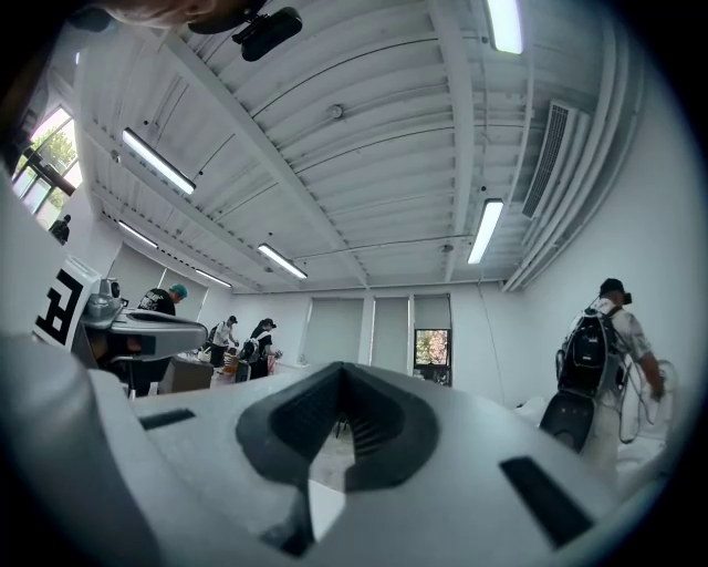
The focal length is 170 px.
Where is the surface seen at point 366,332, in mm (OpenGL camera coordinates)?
(362, -1079, -3440)

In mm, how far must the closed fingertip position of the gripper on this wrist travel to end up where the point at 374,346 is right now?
3541

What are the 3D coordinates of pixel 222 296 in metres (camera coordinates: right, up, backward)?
(-4.776, -0.529, -5.361)

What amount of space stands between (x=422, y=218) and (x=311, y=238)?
165.2 cm

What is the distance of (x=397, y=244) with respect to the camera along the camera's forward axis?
83.51 inches

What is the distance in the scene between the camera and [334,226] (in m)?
2.285

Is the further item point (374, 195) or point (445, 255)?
point (445, 255)

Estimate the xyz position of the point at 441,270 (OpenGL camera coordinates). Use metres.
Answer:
(1.803, 0.224, -2.995)

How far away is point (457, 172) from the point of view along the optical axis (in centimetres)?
122.4

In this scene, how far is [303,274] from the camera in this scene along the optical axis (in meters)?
3.069

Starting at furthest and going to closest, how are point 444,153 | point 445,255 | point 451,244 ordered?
point 445,255
point 451,244
point 444,153

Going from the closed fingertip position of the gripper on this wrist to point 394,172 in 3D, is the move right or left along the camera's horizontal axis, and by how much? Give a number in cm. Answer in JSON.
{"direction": "right", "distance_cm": 44.7}

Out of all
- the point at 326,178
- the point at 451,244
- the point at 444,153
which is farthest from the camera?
the point at 451,244

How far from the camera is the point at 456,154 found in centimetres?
109.9

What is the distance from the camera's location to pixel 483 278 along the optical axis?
2658mm

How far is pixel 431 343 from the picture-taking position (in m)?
2.997

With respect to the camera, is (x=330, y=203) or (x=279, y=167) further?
(x=330, y=203)

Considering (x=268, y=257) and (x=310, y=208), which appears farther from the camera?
(x=268, y=257)

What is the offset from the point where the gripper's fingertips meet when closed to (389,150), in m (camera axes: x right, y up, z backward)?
(0.365, 1.230, -1.121)

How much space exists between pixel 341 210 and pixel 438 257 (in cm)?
181.5

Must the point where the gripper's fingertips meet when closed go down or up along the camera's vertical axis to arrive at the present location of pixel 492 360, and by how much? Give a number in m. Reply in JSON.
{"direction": "down", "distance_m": 1.349}

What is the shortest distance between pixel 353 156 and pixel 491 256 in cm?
266.8

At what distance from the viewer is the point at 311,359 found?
12.089 ft

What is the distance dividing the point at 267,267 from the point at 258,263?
0.970 ft

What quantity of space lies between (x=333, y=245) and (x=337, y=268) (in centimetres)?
104.3

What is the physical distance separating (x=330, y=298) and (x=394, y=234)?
2.507m

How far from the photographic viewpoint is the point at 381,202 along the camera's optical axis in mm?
1795
